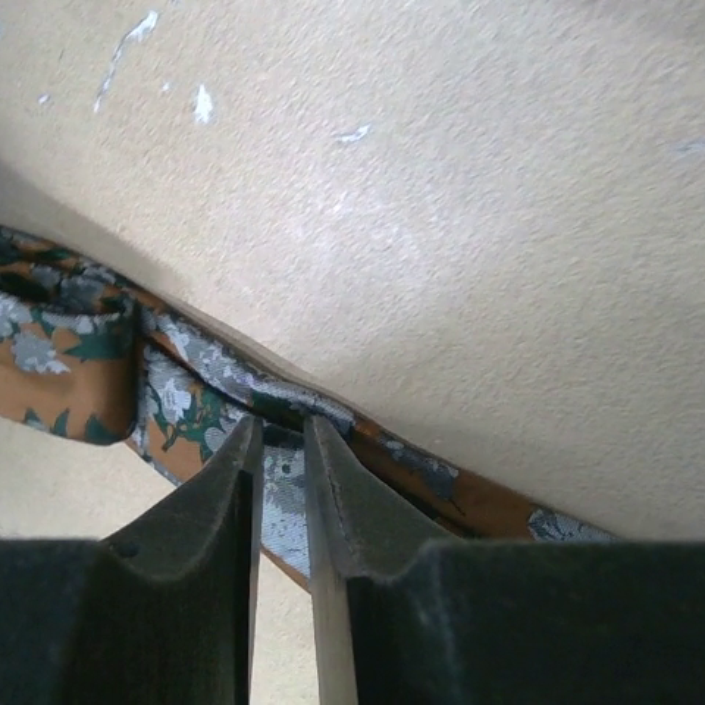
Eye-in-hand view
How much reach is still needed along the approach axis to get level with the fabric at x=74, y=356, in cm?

1.7 centimeters.

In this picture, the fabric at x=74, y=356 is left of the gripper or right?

Left.

